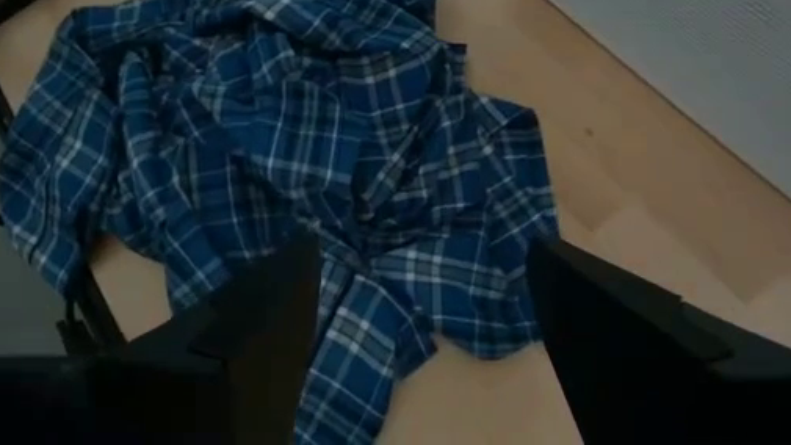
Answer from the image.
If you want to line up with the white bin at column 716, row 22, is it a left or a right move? right
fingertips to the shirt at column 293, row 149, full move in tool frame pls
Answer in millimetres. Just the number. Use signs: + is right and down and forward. (-65, 52, 220)
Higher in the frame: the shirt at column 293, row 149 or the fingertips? the shirt at column 293, row 149
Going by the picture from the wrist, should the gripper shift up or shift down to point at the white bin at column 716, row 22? up
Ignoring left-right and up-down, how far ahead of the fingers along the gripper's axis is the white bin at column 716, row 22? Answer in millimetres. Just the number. 227
